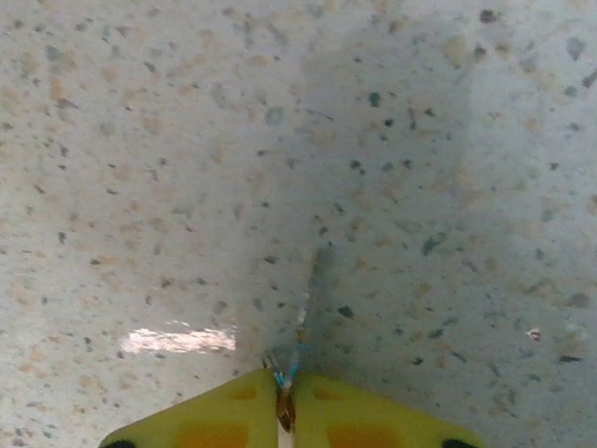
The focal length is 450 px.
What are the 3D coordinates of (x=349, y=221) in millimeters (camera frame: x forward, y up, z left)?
(85, 0, -9)

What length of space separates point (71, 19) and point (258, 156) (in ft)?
0.145

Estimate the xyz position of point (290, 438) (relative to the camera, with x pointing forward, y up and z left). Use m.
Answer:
(0.099, -0.047, 0.002)

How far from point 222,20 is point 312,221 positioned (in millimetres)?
39

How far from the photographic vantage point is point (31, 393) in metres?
0.108

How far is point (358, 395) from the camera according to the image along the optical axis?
0.258 feet

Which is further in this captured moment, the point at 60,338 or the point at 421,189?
the point at 60,338

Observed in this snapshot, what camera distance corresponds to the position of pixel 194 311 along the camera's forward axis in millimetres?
95

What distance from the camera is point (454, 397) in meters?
0.090

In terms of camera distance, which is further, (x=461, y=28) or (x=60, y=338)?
(x=60, y=338)

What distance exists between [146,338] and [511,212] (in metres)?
0.078

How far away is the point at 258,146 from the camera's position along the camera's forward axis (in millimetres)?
84

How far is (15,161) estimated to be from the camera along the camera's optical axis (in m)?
0.093

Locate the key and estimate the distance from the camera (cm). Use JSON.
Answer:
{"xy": [299, 331], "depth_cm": 9.2}

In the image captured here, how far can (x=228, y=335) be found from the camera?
0.312 ft

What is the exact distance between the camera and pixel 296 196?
0.085m

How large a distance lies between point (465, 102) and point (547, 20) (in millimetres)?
17
